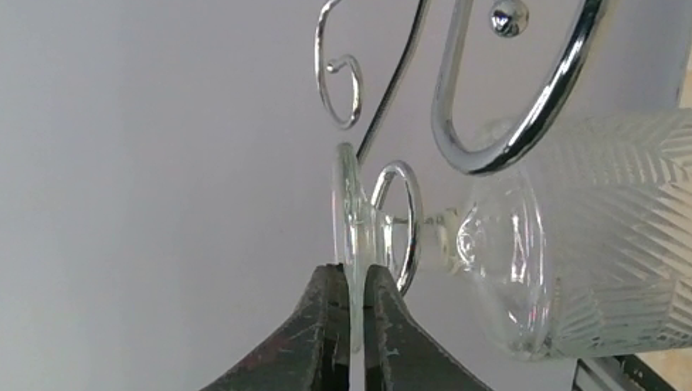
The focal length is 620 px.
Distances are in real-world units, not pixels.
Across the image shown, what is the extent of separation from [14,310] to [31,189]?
0.106m

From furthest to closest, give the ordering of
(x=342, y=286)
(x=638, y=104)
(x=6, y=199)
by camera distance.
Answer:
(x=638, y=104) > (x=6, y=199) > (x=342, y=286)

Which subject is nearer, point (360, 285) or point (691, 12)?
point (360, 285)

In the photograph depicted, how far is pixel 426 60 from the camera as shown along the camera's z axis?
0.519 metres

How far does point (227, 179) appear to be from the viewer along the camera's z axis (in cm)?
51.5

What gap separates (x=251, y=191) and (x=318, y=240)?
0.241ft

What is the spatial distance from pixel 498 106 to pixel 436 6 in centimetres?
10.7

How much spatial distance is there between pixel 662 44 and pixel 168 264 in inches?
18.52

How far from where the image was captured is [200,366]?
0.560m

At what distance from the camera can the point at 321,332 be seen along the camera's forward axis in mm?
98

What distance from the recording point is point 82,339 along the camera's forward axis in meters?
0.530

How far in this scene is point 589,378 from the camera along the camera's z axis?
63.2 cm

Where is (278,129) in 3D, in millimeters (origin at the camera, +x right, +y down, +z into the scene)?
(-55, -55, 511)

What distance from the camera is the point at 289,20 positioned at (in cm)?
48.7

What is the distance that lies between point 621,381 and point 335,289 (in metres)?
0.565

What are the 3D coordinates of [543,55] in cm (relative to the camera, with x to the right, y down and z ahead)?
(17.7, -12.5, 54.0)

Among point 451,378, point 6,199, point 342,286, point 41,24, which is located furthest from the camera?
point 6,199

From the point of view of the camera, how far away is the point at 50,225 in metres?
0.498

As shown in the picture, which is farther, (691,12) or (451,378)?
(691,12)

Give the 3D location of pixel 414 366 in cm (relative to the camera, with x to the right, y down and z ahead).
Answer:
(1.0, 2.4, 8.5)

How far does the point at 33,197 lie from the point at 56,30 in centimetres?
13.1

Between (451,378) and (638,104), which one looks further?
(638,104)

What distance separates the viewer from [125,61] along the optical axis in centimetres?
47.3
